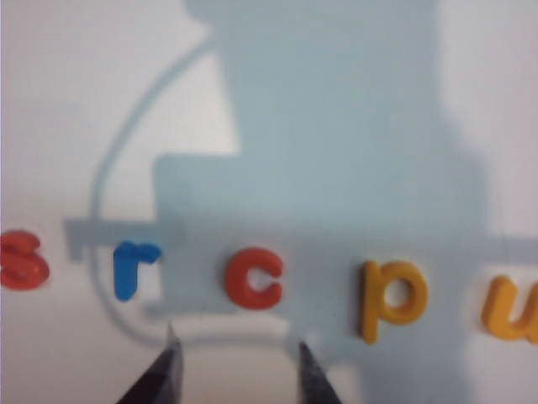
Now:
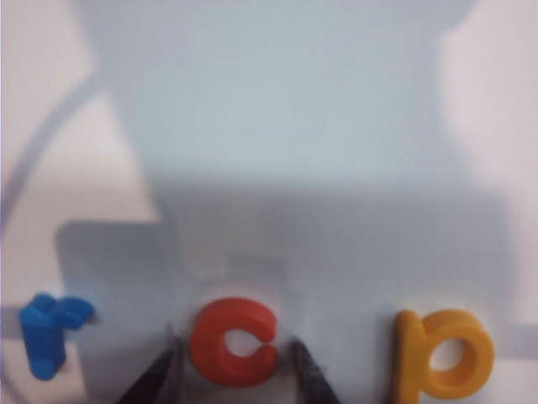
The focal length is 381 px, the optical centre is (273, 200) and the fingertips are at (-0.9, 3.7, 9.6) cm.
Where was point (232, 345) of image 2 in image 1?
[252, 280]
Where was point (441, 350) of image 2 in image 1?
[391, 288]
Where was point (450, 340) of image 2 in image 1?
[397, 280]
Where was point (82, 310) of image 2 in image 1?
[153, 252]
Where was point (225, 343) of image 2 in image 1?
[248, 277]
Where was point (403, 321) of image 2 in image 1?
[366, 268]
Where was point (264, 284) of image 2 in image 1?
[276, 238]
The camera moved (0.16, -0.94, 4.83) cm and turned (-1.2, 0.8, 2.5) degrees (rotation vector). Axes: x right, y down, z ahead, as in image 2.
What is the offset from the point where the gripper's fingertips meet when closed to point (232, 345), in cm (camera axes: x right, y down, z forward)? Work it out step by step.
Match in image 1: (252, 280)
Lens distortion: small
With the camera's turn undone = (252, 280) rotated by (1.2, -0.8, -2.5) degrees = (250, 273)
Disparity in y = 273 − 345 = -72 px
Pixels from centre = 273 − 200 = 73 px
Depth = (focal length × move down − pixels from centre × move ahead) / disparity = (381 × (-0.94) − 73 × 4.83) / (-72) = (-358.14 − 352.59) / (-72) = -710.73 / (-72) = 9.9 cm
Right of the camera = (x − centre x) × depth / focal length = (232 − 273) × 9.9 / 381 = -1.1 cm
Down from the camera = (y − centre y) × depth / focal length = (345 − 200) × 9.9 / 381 = 3.8 cm
From the fingertips = (right, down, depth) − fingertips = (-1.1, 3.8, 9.9) − (-0.9, 3.7, 9.6) = (-0.2, 0.1, 0.3) cm
If I closed now, would that point be between the fingertips? yes
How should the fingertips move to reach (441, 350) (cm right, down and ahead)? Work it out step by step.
Match in image 1: (391, 288)
Lens distortion: small
With the camera's turn undone = (391, 288) rotated by (1.2, -0.8, -2.5) degrees = (388, 274)
Disparity in y = 274 − 350 = -76 px
Pixels from centre = 274 − 200 = 74 px
Depth = (focal length × move down − pixels from centre × move ahead) / disparity = (381 × (-0.94) − 74 × 4.83) / (-76) = (-358.14 − 357.42) / (-76) = -715.56 / (-76) = 9.4 cm
Right of the camera = (x − centre x) × depth / focal length = (441 − 273) × 9.4 / 381 = 4.1 cm
Down from the camera = (y − centre y) × depth / focal length = (350 − 200) × 9.4 / 381 = 3.7 cm
From the fingertips = (right, down, depth) − fingertips = (4.1, 3.7, 9.4) − (-0.9, 3.7, 9.6) = (5.0, 0.0, -0.2) cm
If I closed now, would that point be between the fingertips? no
